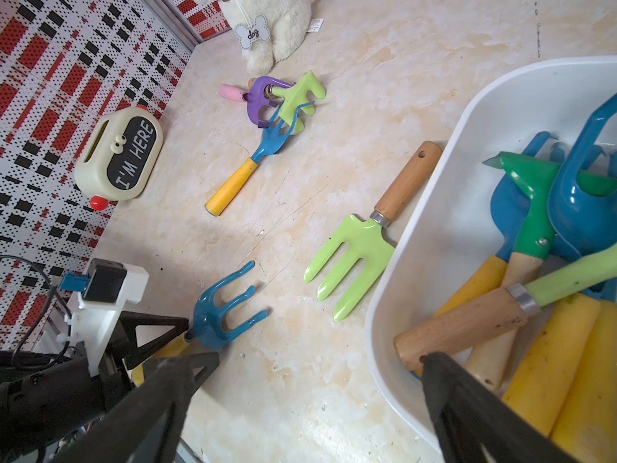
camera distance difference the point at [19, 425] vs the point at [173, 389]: 10.7 cm.
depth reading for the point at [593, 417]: 14.5 cm.
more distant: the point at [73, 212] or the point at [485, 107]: The point at [73, 212].
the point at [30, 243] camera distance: 56.9 cm.
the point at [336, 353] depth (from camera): 25.2 cm.
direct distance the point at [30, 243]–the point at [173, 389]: 75.1 cm.
